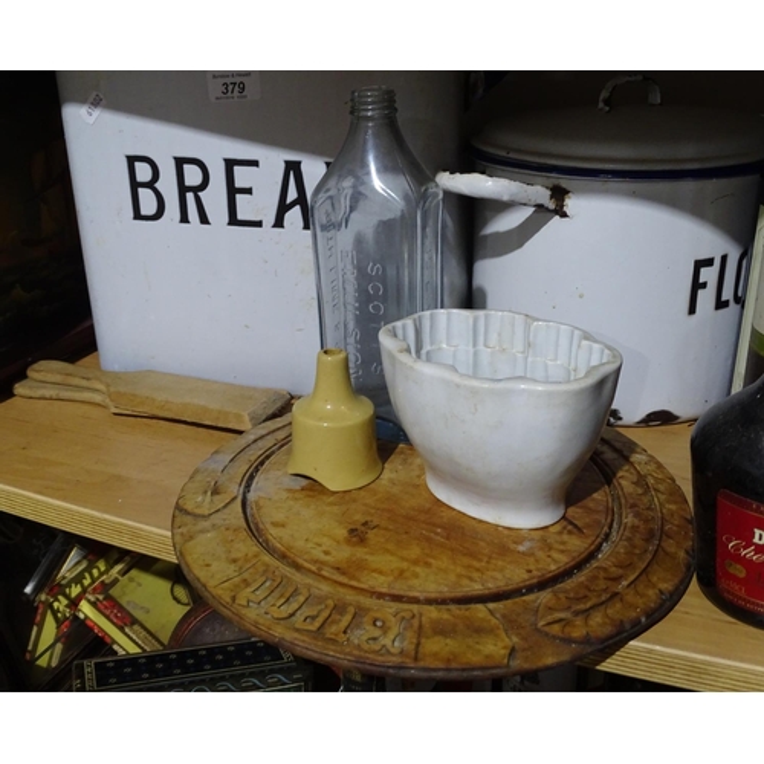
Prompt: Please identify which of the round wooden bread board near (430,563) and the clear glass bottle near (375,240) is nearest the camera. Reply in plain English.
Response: Pretty sure it's the round wooden bread board.

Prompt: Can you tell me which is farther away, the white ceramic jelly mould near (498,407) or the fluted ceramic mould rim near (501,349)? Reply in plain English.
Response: The fluted ceramic mould rim is more distant.

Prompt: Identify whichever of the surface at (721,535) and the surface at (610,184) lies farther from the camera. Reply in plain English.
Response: Farther: the surface at (610,184)

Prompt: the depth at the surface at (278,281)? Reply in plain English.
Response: 0.868 m, roughly.

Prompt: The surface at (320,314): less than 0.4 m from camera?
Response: no

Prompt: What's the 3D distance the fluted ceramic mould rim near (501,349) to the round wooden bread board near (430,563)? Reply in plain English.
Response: About 0.151 m.

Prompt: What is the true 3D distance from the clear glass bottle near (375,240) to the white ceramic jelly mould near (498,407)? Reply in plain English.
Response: Best guess: 0.210 m.

